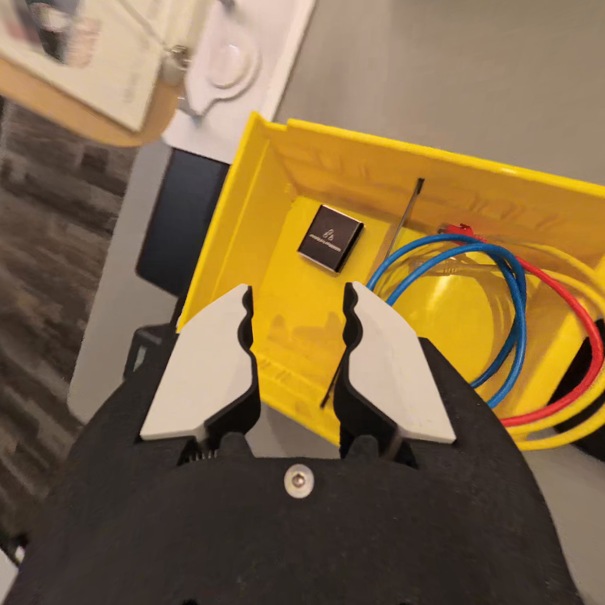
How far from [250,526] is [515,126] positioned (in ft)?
1.133

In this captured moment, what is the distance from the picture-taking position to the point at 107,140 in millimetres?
182

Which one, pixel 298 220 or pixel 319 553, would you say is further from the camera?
pixel 298 220

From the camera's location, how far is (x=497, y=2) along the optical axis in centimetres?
23.7

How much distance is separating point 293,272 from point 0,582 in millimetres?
2972

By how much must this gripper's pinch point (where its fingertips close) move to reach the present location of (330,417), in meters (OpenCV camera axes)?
(0.024, 0.103, 0.065)

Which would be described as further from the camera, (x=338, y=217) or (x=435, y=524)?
(x=338, y=217)

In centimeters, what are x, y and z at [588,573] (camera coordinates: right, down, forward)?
(25.3, 23.9, 22.4)

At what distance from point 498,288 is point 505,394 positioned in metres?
0.096

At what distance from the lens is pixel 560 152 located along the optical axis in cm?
22.5

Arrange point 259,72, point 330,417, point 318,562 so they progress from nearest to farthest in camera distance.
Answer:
point 318,562
point 330,417
point 259,72

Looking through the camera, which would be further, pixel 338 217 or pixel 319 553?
pixel 338 217

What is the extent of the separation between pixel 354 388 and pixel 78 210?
2.001 meters

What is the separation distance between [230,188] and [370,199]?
0.136m

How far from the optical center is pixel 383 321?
0.099 metres

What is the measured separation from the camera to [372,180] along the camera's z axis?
0.220 meters

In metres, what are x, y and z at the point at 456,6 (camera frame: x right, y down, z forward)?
(0.150, -0.289, 0.247)

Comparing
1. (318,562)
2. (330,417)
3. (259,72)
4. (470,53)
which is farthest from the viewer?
(259,72)

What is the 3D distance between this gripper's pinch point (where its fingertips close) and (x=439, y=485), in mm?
108

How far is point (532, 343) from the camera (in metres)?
0.209

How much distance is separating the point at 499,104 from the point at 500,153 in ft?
0.150

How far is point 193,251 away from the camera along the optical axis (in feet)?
1.147

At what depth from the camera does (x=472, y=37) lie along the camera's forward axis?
24.4cm

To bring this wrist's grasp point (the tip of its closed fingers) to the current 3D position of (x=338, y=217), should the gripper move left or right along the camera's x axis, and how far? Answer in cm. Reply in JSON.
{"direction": "right", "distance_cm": 3.9}

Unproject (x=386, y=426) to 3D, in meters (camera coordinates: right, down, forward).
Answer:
(0.021, 0.031, 0.064)

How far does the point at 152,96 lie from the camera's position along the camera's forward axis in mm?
187

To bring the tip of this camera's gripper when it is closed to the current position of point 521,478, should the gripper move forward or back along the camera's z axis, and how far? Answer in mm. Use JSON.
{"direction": "back", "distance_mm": 90}
